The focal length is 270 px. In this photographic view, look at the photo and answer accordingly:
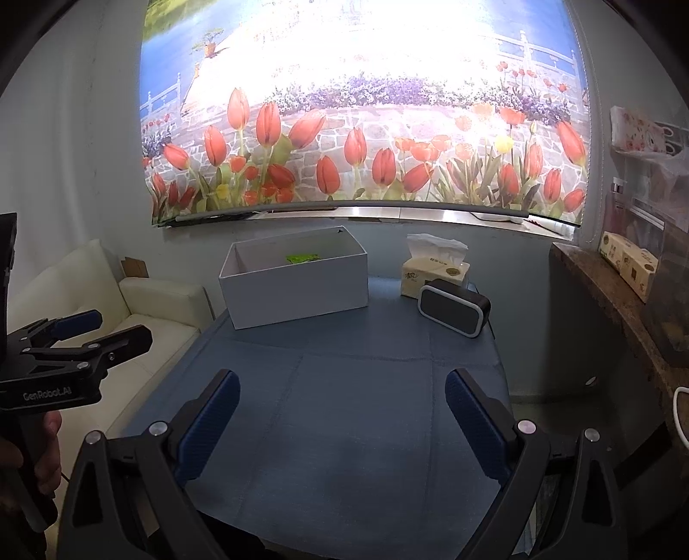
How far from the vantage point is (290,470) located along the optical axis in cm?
26.7

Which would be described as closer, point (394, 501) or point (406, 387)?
point (394, 501)

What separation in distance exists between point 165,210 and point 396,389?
951 mm

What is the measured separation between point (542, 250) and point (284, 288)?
2.330ft

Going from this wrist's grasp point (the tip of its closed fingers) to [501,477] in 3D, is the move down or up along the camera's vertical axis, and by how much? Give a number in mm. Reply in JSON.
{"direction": "down", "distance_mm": 19}

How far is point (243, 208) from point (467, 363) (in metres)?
0.70

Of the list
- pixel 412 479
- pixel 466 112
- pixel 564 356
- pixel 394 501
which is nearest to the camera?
pixel 394 501

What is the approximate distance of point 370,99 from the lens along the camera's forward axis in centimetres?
50.2

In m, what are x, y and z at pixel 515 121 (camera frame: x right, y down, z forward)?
(0.428, -0.430, 0.432)

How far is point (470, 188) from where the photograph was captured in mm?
557

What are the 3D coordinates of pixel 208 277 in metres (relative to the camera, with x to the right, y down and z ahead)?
(-0.525, -0.080, 0.961)

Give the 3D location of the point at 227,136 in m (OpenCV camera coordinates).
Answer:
(-0.331, -0.473, 0.624)

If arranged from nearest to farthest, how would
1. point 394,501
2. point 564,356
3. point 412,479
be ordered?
point 394,501 < point 412,479 < point 564,356

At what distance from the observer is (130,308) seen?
1.10 m

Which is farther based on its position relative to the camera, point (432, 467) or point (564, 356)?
point (564, 356)

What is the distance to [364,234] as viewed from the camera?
28.53 inches

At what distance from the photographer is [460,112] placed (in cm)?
46.5

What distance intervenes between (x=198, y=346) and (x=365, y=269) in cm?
36.9

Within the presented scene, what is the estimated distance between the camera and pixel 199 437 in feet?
0.23

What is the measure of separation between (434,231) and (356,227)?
21.8 centimetres

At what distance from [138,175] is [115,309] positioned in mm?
687

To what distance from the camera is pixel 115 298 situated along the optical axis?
3.289 ft

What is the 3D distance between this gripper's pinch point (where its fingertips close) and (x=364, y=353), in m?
0.32

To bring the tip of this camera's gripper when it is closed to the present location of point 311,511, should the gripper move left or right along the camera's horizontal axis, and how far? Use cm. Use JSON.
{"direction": "left", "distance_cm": 3.3}

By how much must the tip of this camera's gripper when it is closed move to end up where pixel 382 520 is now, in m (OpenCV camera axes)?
(0.044, 0.202, 0.078)

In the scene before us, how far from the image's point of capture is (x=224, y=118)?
590 millimetres

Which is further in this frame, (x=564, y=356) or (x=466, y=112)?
(x=564, y=356)
